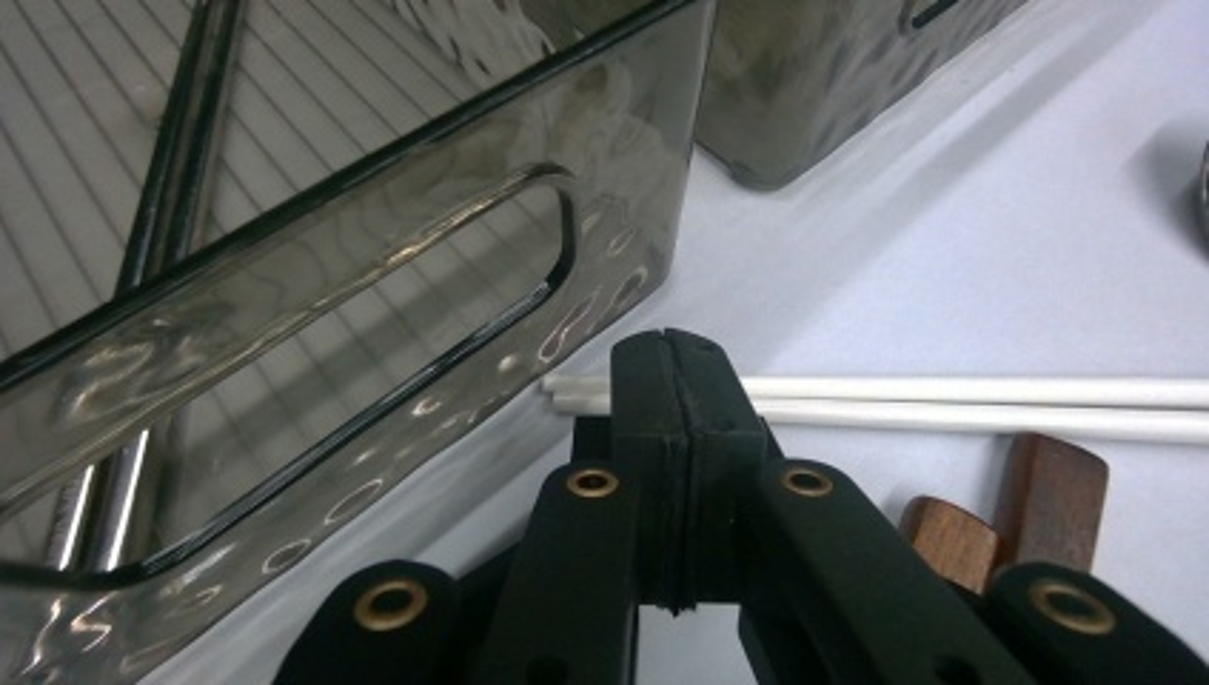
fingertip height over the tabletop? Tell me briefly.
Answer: The tips are 25mm up.
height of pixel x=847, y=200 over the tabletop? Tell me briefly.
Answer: Its height is 0mm.
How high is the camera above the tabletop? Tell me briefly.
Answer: The camera is at 130mm.
